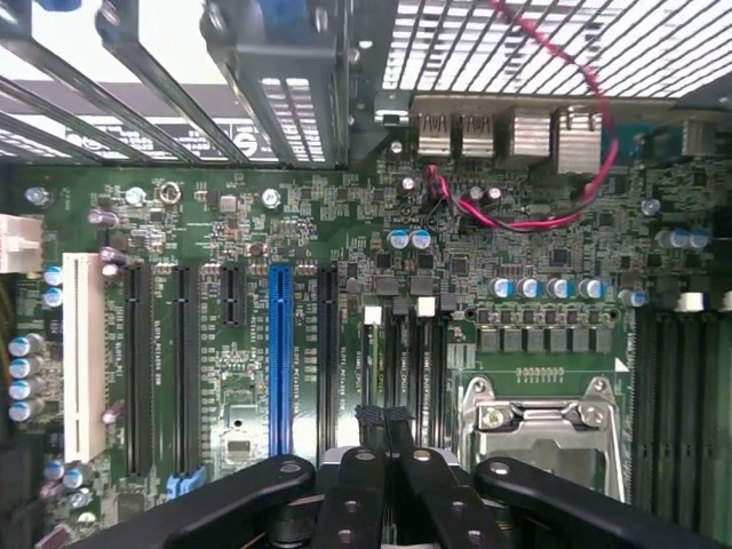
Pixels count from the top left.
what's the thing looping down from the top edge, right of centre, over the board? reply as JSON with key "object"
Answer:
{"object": "red and black cable"}
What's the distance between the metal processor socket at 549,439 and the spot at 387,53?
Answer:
0.172 meters
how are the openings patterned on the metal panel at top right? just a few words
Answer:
rows of narrow slots
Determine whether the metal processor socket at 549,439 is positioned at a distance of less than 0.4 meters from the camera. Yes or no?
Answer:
yes
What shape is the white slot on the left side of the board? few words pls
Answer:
long, narrow rectangle
